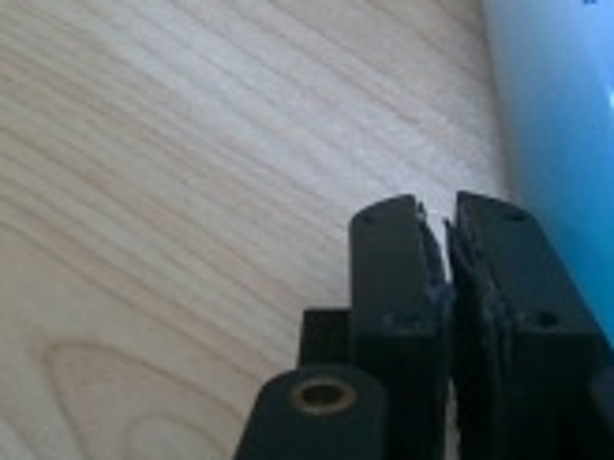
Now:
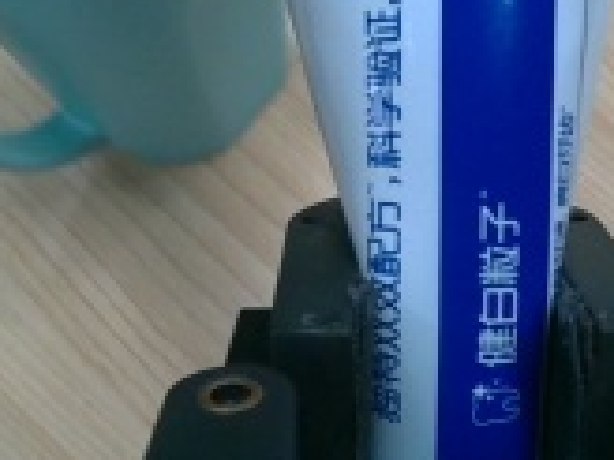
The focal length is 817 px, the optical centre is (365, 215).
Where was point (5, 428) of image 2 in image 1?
out of view
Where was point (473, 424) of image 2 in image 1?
moved
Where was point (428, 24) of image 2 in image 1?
moved
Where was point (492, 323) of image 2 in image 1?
moved
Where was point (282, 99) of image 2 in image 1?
out of view
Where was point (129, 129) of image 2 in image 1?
out of view
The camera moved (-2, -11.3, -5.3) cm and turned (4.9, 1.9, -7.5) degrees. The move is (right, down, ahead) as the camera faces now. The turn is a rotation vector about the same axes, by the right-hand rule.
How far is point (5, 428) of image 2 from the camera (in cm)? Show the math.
Same point in image 1: out of view, so can't triangulate
Estimated depth ≈ 22.5 cm
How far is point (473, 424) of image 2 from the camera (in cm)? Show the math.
Same point in image 1: it moved, so can't triangulate
Estimated depth ≈ 7.7 cm
